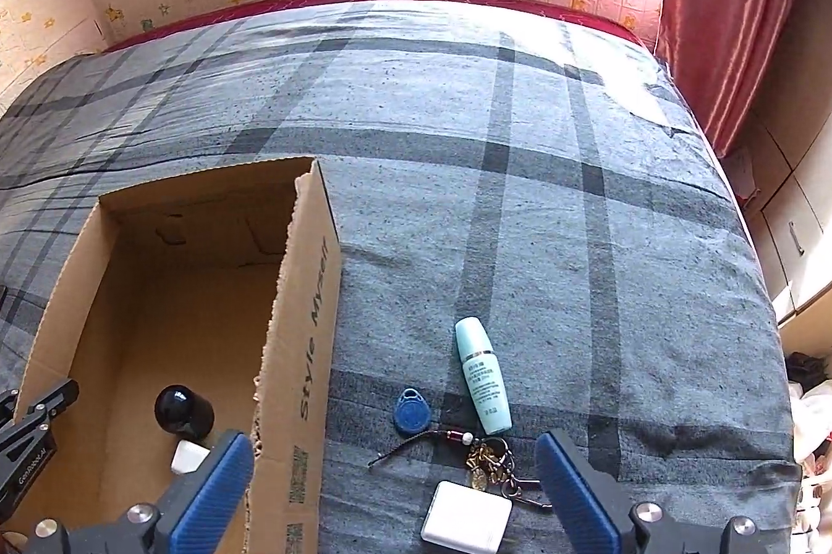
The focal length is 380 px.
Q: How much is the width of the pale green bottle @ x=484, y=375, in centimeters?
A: 2.6
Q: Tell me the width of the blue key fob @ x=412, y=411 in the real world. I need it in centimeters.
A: 2.7
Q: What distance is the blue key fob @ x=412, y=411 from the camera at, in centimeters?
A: 26.6
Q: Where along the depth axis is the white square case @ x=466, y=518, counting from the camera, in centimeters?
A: 21.6
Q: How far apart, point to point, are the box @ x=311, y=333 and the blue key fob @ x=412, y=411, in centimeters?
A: 9.2
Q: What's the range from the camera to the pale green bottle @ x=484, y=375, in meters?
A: 0.257
